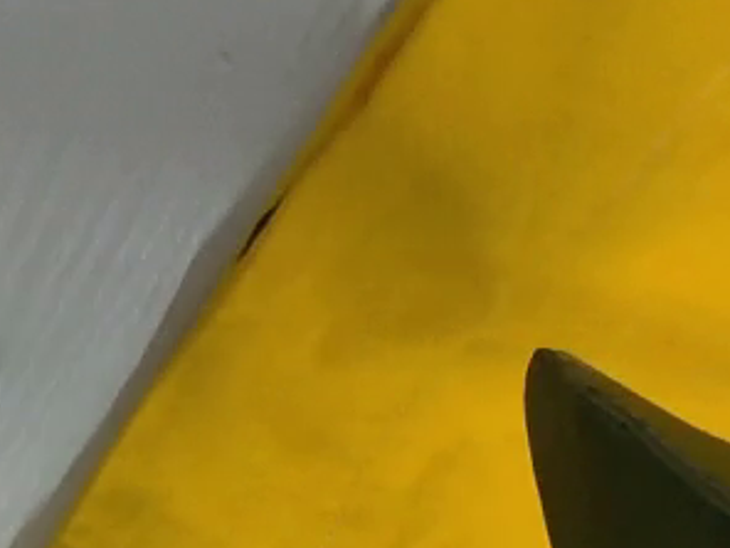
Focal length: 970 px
Tell which is farther away: the surface at [131, 225] or the surface at [176, 465]. Tell me briefly.
The surface at [176, 465], I'd say.
Is the surface at [136, 240] more distant from the camera than 3.3 inches?
Yep.
Can you tell how far the surface at [632, 11] is from the camera? Round it. Tell me briefly.
The camera is 6 inches from the surface at [632, 11].
What distance separates the surface at [588, 55] from the camera? Round it. Tell me briefly.
It's 6 inches away.
What's the range from the camera to the surface at [161, 161]? Round it. Tell me briefly.
5 inches or so.
Could you work out the distance between the surface at [632, 11] and the surface at [156, 262]? Round it. Tell me briefly.
3 inches or so.
